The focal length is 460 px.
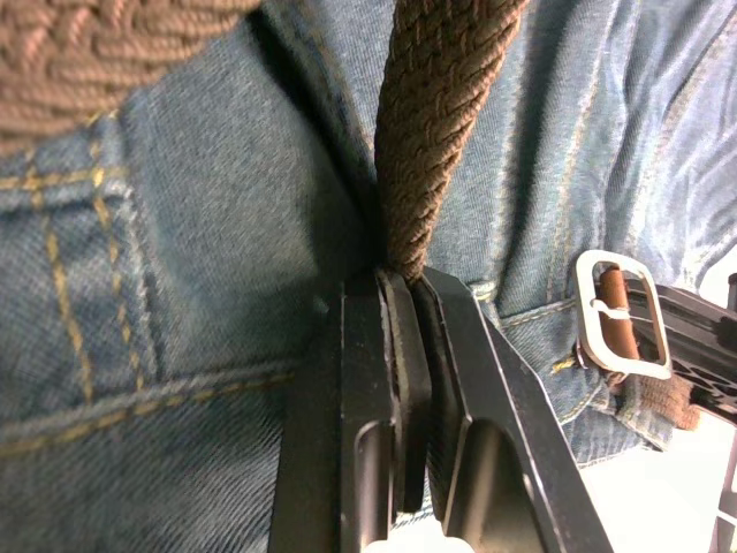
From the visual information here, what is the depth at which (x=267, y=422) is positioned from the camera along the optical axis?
83 millimetres

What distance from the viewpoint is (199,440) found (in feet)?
0.247

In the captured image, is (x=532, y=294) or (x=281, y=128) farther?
(x=532, y=294)

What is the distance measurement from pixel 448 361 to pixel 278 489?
0.090 feet

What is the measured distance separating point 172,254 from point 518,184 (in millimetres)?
93

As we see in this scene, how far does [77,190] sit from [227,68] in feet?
0.108

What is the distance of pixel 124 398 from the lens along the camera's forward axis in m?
0.069

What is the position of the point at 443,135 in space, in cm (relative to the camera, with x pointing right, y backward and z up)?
(1.1, -6.5, 2.0)

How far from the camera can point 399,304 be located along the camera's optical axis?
72 millimetres

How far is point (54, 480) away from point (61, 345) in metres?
0.019

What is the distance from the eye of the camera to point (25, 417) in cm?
6.2

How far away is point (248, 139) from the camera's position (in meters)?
0.082

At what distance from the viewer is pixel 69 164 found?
0.215 feet

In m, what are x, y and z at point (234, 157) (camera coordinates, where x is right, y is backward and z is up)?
(-0.024, -0.081, 0.021)

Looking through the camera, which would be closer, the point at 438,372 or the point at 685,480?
the point at 438,372

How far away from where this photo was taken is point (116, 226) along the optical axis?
0.069 m

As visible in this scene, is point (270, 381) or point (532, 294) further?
point (532, 294)

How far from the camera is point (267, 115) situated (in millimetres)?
84

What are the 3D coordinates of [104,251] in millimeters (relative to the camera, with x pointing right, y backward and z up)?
(-39, -68, 4)

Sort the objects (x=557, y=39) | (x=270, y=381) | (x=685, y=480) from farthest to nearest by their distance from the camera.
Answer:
1. (x=685, y=480)
2. (x=557, y=39)
3. (x=270, y=381)

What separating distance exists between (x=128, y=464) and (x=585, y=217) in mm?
143

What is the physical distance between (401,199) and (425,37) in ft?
0.080

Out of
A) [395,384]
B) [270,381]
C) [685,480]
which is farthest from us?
[685,480]
